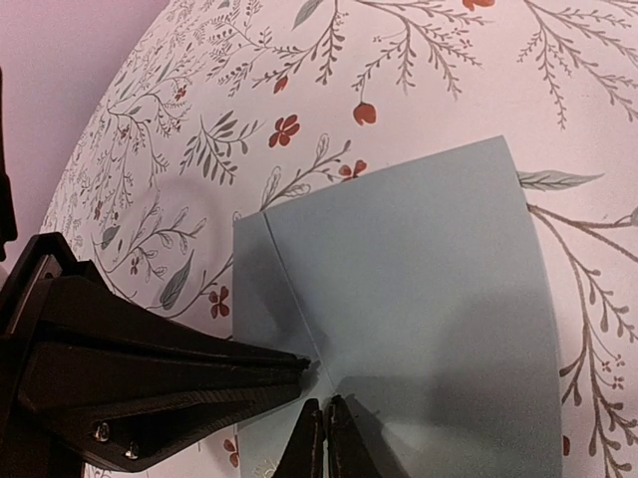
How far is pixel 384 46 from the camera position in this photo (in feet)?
0.419

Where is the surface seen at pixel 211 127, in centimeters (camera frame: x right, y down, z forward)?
(-6.1, -6.2, 17.9)

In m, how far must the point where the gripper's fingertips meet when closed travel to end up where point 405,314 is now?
0.038

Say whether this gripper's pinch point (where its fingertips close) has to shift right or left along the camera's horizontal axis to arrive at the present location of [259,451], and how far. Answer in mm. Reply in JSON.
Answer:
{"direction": "left", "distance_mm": 24}

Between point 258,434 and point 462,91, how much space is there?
5.64 inches

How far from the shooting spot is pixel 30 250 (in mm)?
95

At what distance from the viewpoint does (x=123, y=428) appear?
83 mm

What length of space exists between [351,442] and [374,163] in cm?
8.7

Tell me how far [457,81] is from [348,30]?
67 mm

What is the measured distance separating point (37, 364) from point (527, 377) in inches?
5.00

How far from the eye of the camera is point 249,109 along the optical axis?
164mm

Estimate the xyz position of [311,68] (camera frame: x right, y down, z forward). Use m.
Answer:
(-0.004, -0.080, 0.148)

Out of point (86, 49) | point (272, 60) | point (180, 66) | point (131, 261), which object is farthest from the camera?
point (86, 49)

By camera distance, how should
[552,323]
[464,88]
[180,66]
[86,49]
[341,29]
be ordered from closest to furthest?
[552,323], [464,88], [341,29], [180,66], [86,49]

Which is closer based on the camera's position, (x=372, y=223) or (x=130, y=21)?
(x=372, y=223)

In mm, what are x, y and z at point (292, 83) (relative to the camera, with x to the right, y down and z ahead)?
(-13, -74, 152)

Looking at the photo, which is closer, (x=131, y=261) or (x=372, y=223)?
(x=372, y=223)

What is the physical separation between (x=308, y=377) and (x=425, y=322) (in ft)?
0.141

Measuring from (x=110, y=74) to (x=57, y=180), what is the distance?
187 mm

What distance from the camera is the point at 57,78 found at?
35.0cm

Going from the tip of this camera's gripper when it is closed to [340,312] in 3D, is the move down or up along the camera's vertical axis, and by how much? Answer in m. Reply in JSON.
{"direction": "up", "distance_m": 0.028}

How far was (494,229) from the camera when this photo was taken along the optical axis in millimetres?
87

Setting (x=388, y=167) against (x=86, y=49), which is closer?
(x=388, y=167)

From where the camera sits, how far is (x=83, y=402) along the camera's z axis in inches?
2.42

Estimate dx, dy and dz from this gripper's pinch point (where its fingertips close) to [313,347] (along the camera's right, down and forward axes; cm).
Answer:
(-0.4, -1.6, 1.5)

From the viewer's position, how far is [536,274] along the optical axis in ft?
0.254

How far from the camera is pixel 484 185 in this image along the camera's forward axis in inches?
3.62
